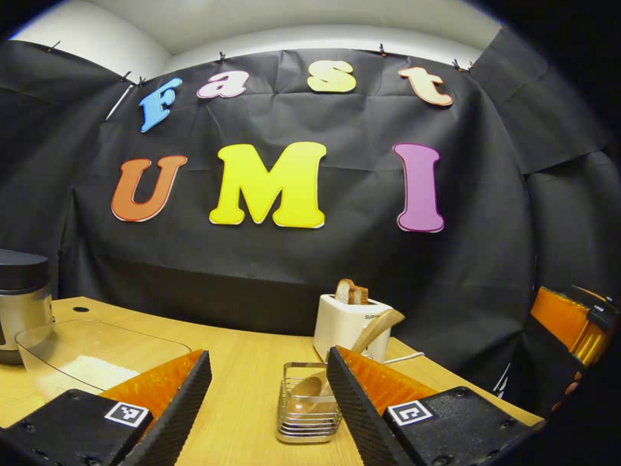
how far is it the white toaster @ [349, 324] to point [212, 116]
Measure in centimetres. They're about 83.3 centimetres apart.
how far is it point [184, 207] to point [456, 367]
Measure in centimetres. They're about 94.9 centimetres apart.
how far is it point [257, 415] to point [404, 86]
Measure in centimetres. They're about 104.1 centimetres apart.
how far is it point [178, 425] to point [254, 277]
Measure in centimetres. They're about 55.9 centimetres apart.
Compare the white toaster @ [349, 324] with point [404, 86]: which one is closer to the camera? The white toaster @ [349, 324], by the look of it.
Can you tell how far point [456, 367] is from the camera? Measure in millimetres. It's 490 millimetres away.
